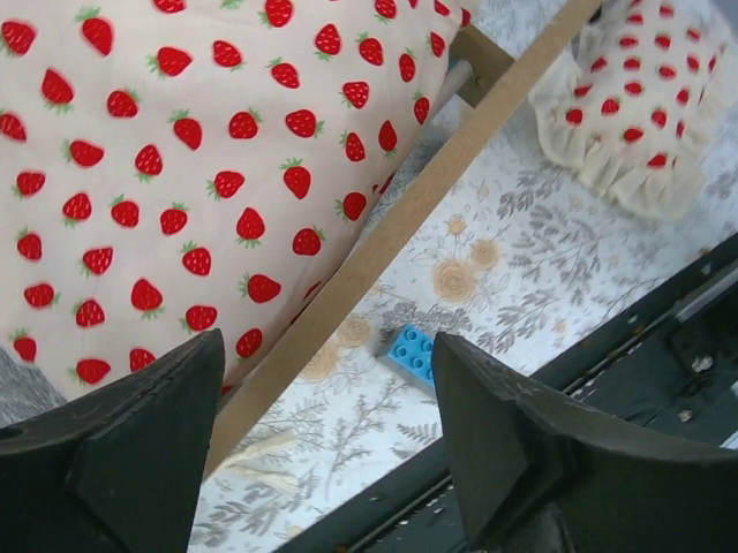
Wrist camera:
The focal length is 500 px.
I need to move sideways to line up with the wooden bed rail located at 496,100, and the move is 6.6 cm to the right.
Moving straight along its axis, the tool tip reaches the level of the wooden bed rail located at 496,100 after 9.7 cm.
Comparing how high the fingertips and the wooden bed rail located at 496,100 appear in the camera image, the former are lower.
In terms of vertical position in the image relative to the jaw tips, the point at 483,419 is further down.
